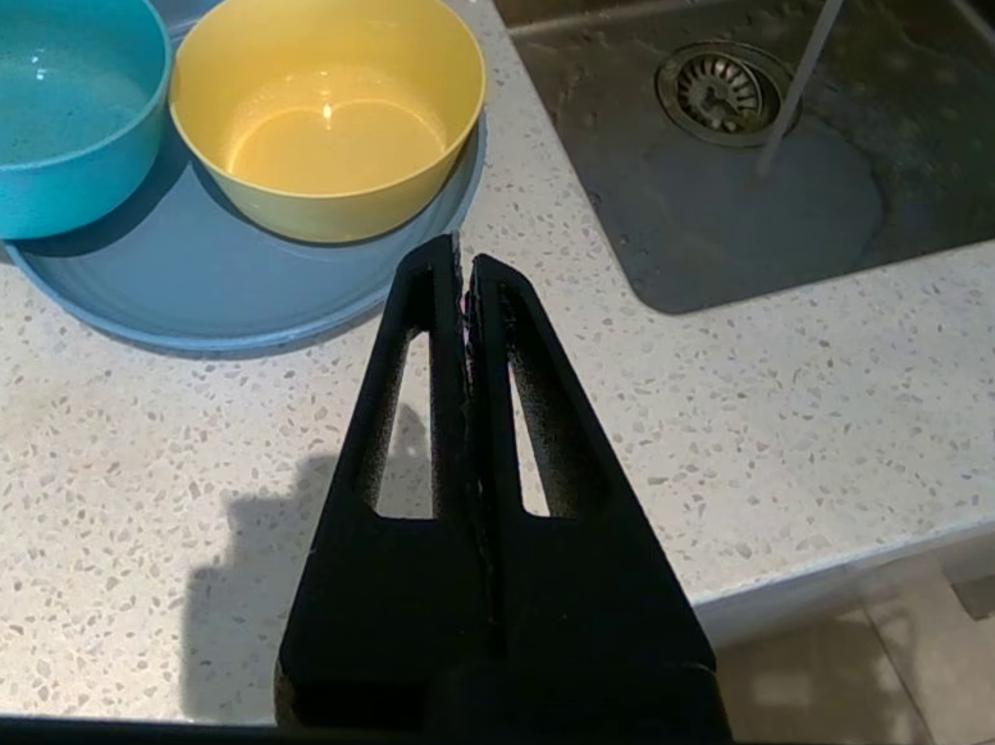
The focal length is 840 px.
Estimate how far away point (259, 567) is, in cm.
27.2
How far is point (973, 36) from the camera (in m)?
0.684
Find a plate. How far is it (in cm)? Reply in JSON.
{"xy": [176, 278], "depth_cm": 32.3}
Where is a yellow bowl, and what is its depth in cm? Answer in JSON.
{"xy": [329, 69], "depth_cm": 36.5}
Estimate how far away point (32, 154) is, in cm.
33.3
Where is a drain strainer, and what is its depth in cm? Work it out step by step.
Location: (722, 80)
Opposite edges: (657, 73), (777, 107)
Apparent size = sqrt((777 - 657)^2 + (107 - 73)^2) = 125 px
Physical size: about 9.7 cm
Distance from the camera = focal length * physical size / apparent size = 840 * 9.7 / 125 = 65.2 cm
